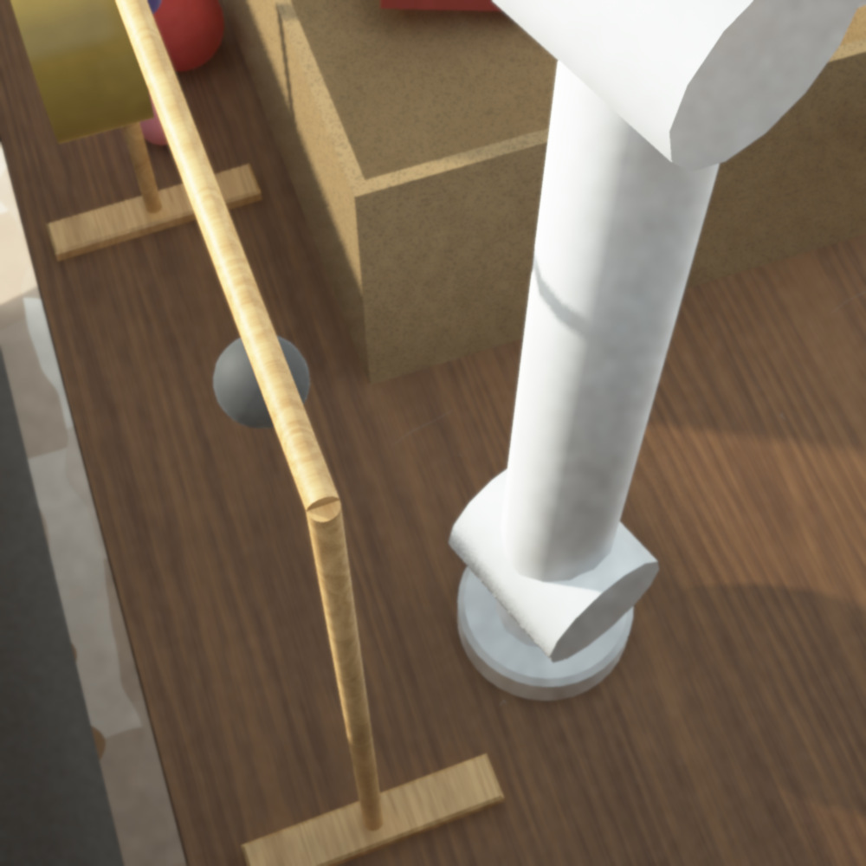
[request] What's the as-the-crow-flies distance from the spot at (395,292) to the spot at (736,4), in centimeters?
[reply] ~55.4 cm
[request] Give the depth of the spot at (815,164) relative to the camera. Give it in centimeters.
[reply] ~103.0 cm
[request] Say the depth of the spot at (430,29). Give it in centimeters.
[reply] ~123.4 cm
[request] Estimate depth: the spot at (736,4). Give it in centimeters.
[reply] ~44.7 cm
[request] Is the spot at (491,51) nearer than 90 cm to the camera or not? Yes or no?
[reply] no
